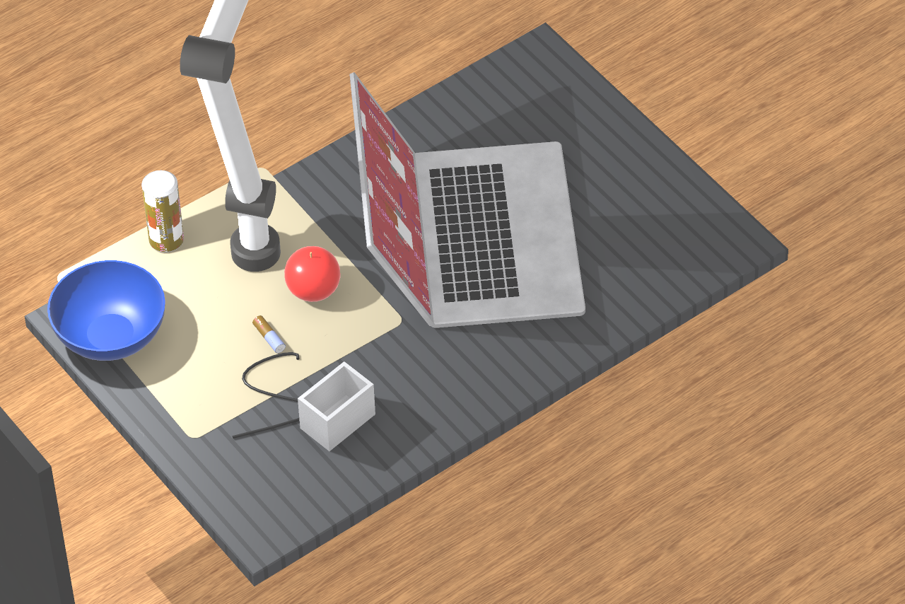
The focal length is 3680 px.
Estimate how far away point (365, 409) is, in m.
5.30
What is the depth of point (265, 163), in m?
6.51
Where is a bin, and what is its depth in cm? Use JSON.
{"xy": [336, 406], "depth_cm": 533.8}
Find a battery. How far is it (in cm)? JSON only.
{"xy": [269, 334], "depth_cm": 540.5}
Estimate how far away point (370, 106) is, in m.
5.50
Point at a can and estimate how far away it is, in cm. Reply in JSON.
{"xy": [162, 211], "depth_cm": 545.4}
